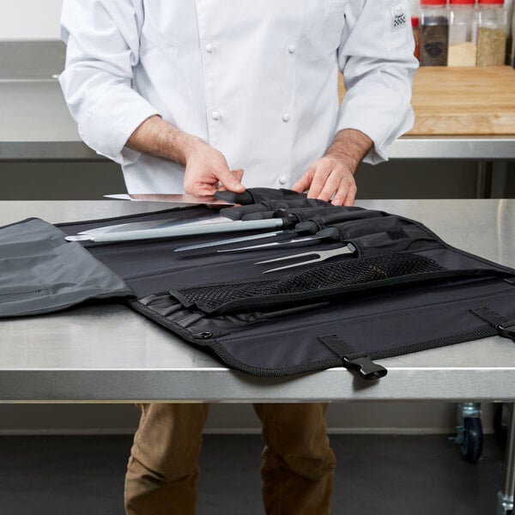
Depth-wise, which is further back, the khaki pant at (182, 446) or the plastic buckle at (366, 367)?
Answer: the khaki pant
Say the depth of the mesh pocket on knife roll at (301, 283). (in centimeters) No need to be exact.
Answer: 159 cm
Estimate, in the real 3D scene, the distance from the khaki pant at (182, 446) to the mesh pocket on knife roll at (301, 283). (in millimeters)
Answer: 634 mm
